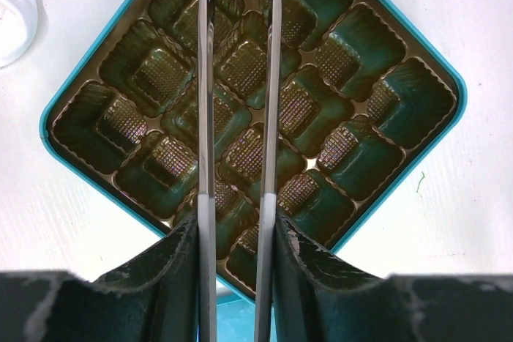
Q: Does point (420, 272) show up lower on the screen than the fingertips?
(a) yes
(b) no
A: a
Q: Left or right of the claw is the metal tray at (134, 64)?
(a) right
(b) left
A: b
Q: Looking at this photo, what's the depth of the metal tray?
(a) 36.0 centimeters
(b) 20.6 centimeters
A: b
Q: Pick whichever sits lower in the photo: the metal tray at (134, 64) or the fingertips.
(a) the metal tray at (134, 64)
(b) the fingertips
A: b
